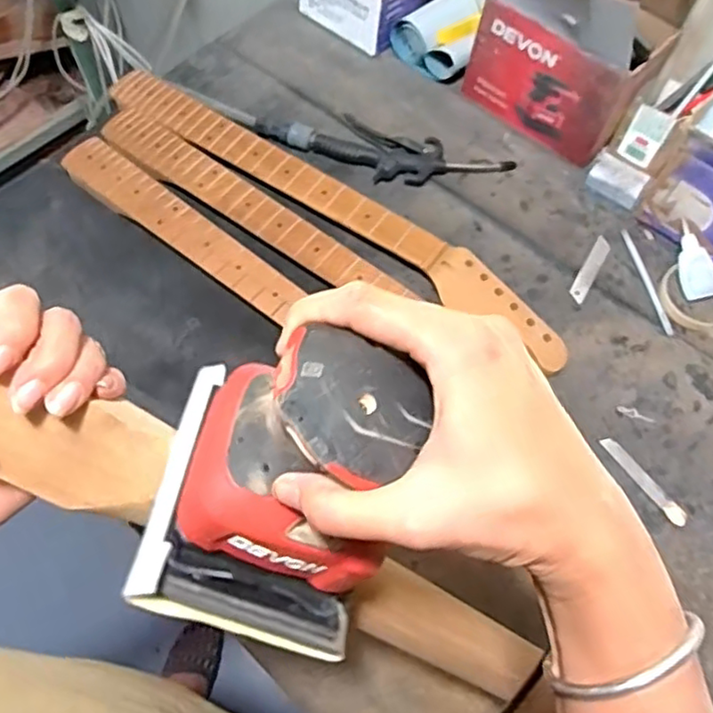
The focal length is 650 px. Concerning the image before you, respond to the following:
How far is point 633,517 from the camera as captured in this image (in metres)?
0.238

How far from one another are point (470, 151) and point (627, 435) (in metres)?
0.398

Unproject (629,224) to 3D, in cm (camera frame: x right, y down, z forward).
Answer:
(32.5, -15.7, 77.2)

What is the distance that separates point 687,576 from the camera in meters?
0.600

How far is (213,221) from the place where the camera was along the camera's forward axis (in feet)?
2.393

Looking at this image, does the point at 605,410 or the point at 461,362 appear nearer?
the point at 461,362

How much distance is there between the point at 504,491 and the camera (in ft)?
0.744

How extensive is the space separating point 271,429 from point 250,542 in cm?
5.2

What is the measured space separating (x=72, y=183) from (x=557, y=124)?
59.3 centimetres

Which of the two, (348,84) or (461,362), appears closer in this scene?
(461,362)

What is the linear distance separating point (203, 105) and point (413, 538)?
0.713 m

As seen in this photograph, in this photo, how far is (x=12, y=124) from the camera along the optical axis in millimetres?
1614

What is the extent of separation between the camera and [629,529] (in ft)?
0.772

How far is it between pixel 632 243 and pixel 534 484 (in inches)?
24.78

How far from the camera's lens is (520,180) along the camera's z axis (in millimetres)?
794

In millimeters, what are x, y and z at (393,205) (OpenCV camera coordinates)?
(44, -182, 770)

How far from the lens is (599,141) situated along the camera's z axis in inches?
30.76

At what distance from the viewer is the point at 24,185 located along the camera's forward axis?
789 millimetres

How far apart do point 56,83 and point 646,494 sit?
1.890 meters

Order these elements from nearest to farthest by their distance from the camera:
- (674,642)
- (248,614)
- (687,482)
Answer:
(674,642) < (248,614) < (687,482)

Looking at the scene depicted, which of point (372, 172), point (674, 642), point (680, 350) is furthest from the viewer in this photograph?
point (372, 172)

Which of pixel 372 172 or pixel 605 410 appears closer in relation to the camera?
pixel 605 410

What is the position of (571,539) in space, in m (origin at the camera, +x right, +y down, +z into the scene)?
(0.075, 0.063, 0.228)
